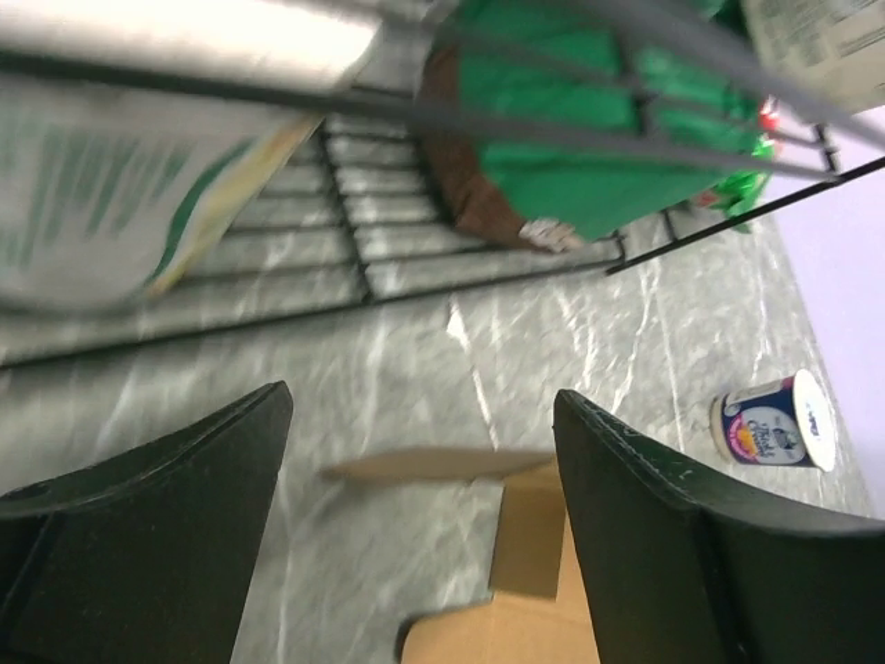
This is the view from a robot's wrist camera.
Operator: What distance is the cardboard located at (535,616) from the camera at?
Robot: ~0.253 m
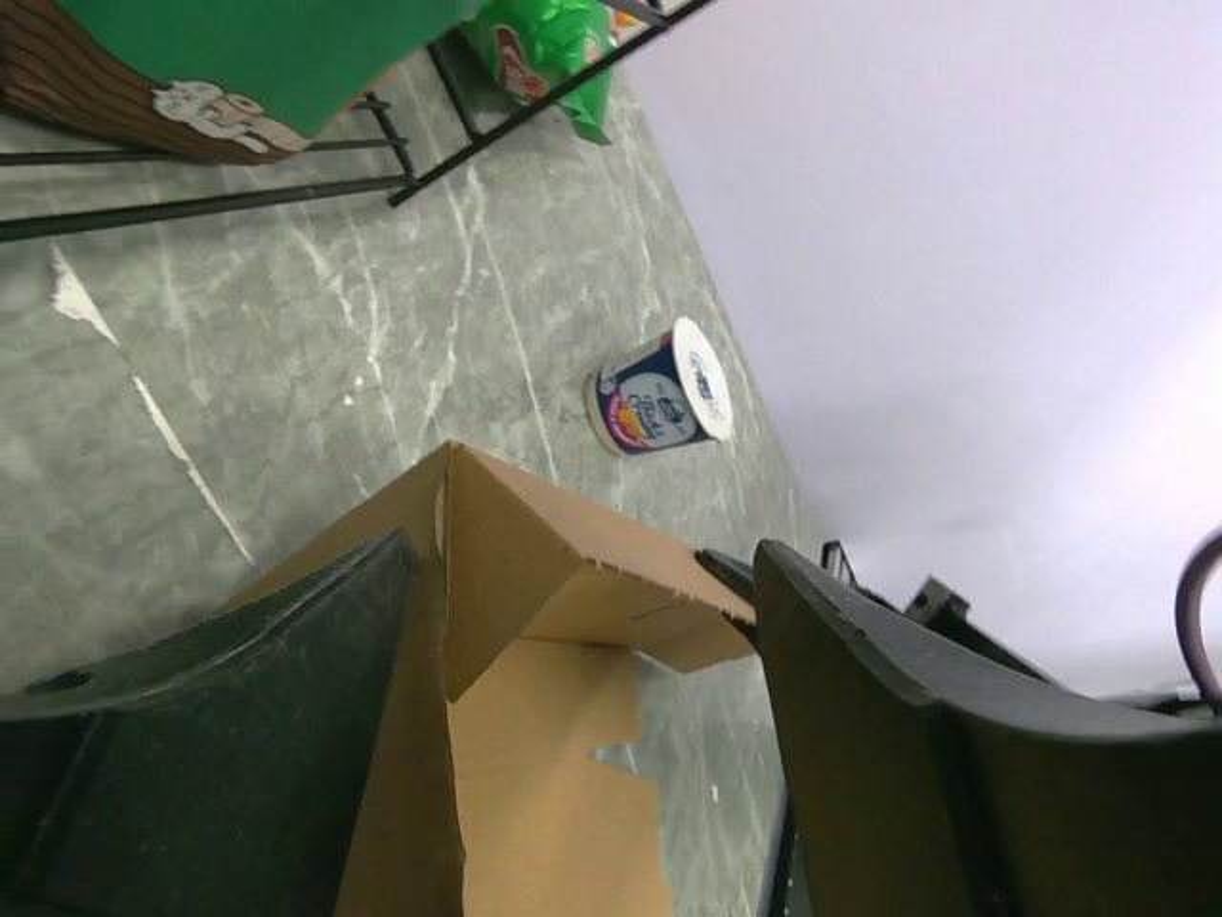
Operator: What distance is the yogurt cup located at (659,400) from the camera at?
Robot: ~0.398 m
